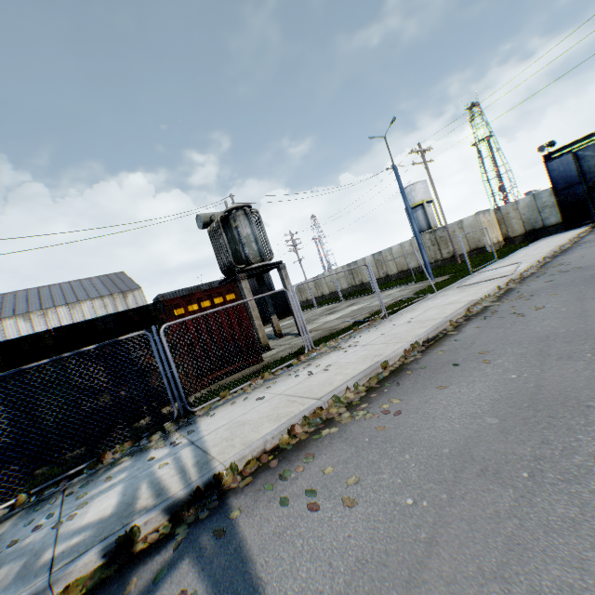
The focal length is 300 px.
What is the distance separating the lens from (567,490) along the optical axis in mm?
2248

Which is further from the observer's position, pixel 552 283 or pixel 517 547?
pixel 552 283

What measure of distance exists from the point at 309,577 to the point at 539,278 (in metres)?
11.6

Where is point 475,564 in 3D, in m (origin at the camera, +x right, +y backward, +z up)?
(1.17, -1.95, -1.75)

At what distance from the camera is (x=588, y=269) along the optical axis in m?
9.06

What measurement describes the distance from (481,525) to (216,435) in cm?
410

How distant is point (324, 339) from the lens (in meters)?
11.0

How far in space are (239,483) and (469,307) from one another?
25.8 feet

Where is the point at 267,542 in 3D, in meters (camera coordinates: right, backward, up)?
(-0.28, -2.71, -2.23)

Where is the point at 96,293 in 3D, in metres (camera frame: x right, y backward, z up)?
(-32.01, -47.31, 0.67)

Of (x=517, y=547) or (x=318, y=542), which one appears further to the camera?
(x=318, y=542)

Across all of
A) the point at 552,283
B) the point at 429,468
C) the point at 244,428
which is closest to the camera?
the point at 429,468

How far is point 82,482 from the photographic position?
16.6 feet

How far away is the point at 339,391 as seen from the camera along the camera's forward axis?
17.5 ft

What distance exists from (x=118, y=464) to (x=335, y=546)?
15.3ft

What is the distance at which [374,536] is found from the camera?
2404 millimetres

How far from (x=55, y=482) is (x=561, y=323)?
9446mm

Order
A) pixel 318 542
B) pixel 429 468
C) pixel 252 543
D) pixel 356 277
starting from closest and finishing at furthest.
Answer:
pixel 318 542 < pixel 252 543 < pixel 429 468 < pixel 356 277

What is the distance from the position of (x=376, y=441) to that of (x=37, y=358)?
8040 mm

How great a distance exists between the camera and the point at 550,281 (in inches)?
359

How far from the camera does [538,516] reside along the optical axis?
6.98 ft

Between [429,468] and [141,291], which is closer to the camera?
[429,468]

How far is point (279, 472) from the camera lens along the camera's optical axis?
3.75 m
